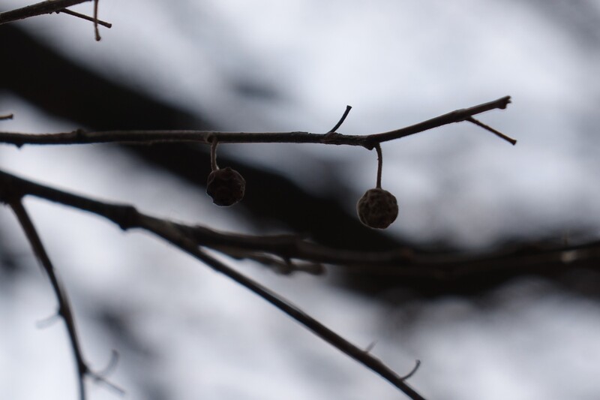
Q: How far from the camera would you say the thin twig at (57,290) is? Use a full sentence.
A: The distance between the lens and the thin twig at (57,290) is 221 millimeters.
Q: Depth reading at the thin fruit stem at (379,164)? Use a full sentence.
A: Seen from the camera, the thin fruit stem at (379,164) lies at a depth of 198 millimeters.
